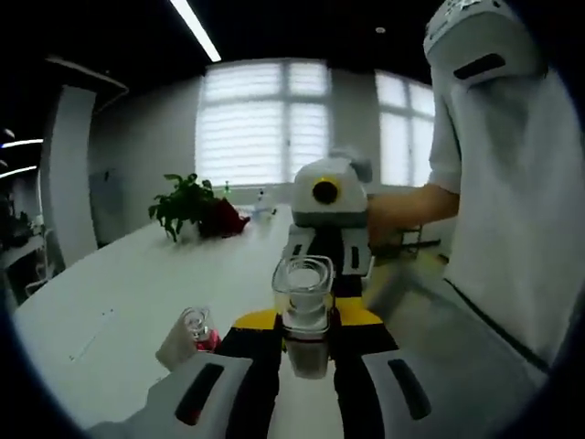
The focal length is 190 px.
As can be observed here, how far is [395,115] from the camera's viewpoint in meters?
2.275

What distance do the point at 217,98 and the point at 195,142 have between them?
2.219 ft

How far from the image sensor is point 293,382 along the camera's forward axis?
238 mm

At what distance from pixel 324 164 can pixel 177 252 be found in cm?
82.3

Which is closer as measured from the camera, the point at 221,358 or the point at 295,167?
the point at 221,358

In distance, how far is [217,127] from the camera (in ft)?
7.206

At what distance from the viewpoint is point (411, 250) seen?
2527mm

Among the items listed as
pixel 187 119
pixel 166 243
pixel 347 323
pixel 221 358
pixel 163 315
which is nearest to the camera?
pixel 221 358

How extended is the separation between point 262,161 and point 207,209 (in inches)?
64.41

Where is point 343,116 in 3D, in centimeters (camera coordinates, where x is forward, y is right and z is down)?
(224.9, 60.7, -135.3)

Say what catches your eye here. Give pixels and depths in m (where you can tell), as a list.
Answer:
- white shirt (512,183)
- white table (120,293)
- slim pump bottle (304,285)
- potted plant (188,206): 0.813 m
- tube (175,346): 0.127 m

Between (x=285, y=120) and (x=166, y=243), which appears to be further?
(x=285, y=120)

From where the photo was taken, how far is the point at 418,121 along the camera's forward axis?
2311mm

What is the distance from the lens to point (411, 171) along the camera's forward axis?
2504 millimetres

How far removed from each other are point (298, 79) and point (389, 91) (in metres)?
1.354

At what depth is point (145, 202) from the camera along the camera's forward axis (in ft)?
7.233

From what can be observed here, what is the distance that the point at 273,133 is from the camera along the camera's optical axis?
2299 mm

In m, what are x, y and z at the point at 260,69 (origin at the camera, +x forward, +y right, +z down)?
(2.037, -0.507, -2.060)
